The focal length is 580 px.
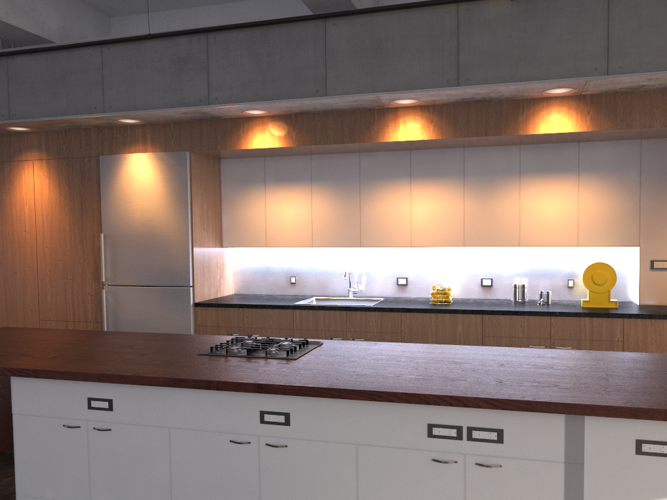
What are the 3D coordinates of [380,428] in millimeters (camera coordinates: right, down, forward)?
(106, 793, 2763)

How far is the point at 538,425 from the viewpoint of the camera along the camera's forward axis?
8.43ft

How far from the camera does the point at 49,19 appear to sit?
5265 millimetres

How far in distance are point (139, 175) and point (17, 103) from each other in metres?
1.21

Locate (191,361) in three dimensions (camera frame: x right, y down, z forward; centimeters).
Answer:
(-95, 56, 329)

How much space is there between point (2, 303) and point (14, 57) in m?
2.46

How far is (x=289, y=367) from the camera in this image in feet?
10.2

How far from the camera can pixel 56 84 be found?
5054mm

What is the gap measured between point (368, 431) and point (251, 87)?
9.80 feet

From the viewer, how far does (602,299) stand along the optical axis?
15.6 feet

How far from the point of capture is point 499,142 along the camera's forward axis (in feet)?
16.2

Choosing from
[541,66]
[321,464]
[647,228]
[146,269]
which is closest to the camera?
[321,464]

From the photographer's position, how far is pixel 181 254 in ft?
17.5

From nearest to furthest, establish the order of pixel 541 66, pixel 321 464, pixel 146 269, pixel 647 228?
pixel 321 464 → pixel 541 66 → pixel 647 228 → pixel 146 269

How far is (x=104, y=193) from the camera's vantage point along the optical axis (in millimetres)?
5509

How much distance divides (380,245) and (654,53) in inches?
106

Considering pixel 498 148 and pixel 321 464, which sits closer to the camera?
pixel 321 464

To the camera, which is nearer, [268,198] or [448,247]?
[448,247]

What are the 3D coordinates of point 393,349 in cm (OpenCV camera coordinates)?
(22, 54, 354)

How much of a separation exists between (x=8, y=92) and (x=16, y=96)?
10 cm

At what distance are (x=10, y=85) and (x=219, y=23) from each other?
6.56 feet

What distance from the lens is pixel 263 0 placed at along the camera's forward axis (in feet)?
18.4

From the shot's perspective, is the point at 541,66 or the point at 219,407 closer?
the point at 219,407
